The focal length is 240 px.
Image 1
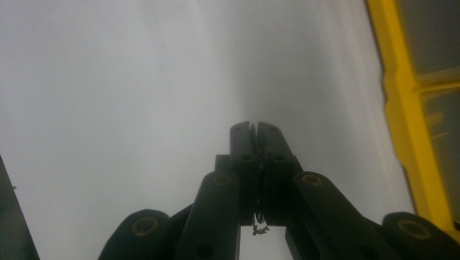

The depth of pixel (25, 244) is 19.8 centimetres.
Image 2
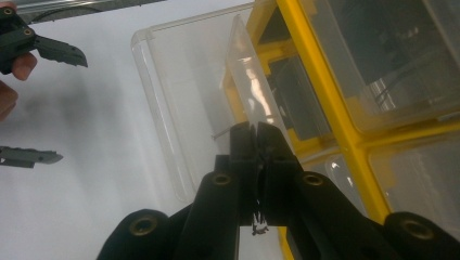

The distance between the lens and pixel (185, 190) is 13.7 centimetres.
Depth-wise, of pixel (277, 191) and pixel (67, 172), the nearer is pixel (277, 191).
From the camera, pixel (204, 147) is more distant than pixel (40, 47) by 12.9 centimetres.
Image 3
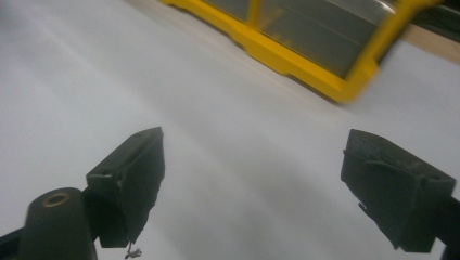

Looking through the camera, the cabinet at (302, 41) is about 23.5 centimetres away.
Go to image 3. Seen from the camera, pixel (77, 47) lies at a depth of 26.7 centimetres.
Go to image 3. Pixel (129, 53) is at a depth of 26.7 centimetres.
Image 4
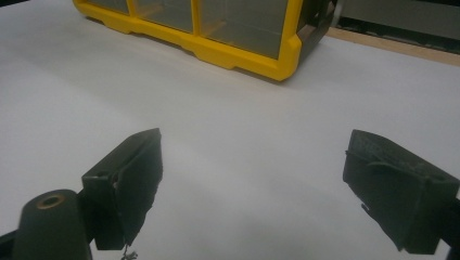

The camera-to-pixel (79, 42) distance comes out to 34.6 centimetres.
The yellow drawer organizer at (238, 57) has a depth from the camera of 27.3 centimetres.
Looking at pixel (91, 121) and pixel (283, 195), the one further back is pixel (91, 121).
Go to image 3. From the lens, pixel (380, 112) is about 24.4 centimetres away.
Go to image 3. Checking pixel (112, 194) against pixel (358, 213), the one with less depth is pixel (112, 194).
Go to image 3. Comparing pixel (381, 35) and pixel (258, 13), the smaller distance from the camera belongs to pixel (381, 35).
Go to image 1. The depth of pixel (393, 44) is 18.6 centimetres.
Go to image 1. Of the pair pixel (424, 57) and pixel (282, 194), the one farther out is pixel (424, 57).
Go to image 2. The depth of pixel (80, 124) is 32.0 centimetres.
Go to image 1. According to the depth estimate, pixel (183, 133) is 20.2 centimetres from the camera.
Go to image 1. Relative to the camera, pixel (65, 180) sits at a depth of 19.7 centimetres.
